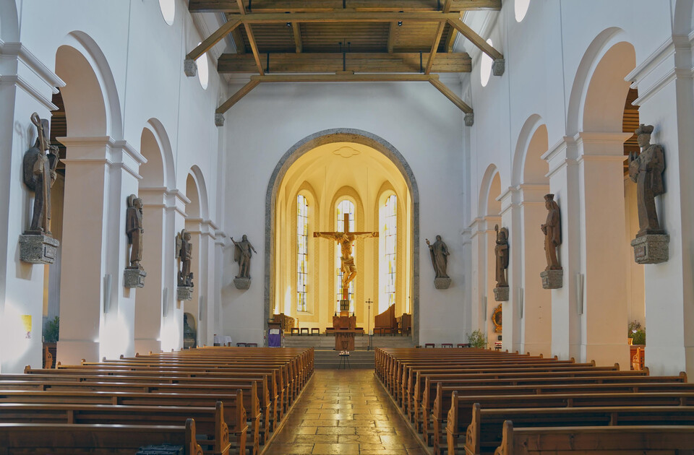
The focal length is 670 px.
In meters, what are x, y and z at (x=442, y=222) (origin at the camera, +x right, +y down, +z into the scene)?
(2.63, -0.13, 18.48)

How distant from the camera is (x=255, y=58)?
16562 millimetres

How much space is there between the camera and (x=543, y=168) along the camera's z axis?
12.5 meters

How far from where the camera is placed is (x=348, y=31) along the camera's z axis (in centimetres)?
1741

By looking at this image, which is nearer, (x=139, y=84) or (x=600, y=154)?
(x=600, y=154)

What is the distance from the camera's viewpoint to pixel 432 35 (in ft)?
56.7

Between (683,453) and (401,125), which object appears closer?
(683,453)

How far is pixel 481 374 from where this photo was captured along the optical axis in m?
6.79

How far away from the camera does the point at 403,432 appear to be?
23.4ft

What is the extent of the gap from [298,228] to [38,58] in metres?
19.0

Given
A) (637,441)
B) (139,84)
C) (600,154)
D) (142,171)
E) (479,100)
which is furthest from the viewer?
(479,100)

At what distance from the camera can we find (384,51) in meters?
18.6

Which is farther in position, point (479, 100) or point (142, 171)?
point (479, 100)

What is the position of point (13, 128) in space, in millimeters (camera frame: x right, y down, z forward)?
(-3358, -993, 6719)

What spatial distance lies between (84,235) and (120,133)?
1640 mm

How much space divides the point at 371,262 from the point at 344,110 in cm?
931

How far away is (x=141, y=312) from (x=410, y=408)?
6.63 meters

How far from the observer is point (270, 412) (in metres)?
7.78

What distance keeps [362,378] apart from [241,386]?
8.31 meters

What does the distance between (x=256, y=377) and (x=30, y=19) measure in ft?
14.9

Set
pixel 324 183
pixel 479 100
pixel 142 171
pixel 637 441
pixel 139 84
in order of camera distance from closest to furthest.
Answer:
pixel 637 441, pixel 139 84, pixel 142 171, pixel 479 100, pixel 324 183

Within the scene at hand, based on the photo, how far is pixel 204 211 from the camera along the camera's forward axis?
1673 centimetres

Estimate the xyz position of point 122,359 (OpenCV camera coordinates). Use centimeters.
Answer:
(-311, 183, 926)
